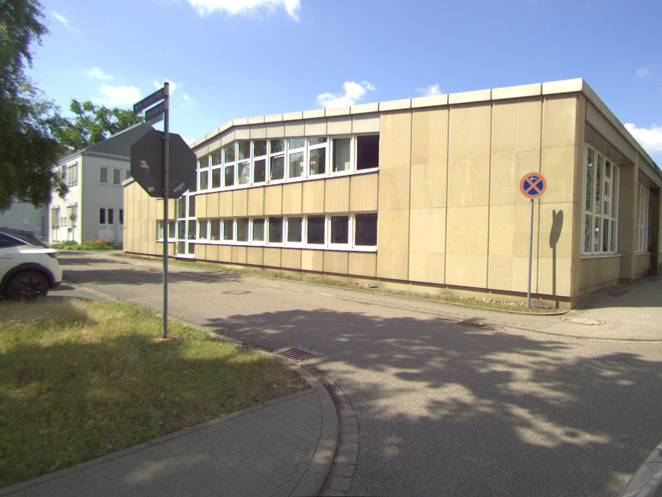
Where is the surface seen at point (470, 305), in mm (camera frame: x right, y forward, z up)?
(3287, 9610, -1282)

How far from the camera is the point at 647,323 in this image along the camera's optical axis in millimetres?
7842

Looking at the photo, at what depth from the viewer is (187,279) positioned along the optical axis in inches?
571

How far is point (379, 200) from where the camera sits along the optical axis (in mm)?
13038

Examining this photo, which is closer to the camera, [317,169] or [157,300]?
[157,300]

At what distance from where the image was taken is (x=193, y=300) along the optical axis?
32.4 feet

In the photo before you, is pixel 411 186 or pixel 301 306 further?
pixel 411 186

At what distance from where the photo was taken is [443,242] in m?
11.4

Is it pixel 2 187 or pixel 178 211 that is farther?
pixel 178 211

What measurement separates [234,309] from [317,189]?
7277mm

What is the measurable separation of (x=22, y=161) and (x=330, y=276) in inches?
450

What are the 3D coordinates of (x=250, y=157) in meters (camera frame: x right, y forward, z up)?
(-3.55, 18.28, 3.87)

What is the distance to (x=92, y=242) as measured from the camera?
121 feet

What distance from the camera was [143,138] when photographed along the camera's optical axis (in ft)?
18.5

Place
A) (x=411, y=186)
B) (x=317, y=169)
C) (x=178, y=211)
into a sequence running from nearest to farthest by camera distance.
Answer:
(x=411, y=186)
(x=317, y=169)
(x=178, y=211)

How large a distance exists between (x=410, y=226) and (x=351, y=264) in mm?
2668

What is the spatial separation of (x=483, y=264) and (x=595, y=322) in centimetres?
314

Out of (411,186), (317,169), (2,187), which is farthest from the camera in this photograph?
(317,169)

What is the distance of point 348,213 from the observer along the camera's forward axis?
14.2m

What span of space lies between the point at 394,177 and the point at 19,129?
42.5 ft

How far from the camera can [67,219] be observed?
3543 centimetres

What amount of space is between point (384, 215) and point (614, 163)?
27.3 ft

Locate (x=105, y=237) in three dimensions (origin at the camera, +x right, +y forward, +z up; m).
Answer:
(-20.43, 37.75, 1.00)
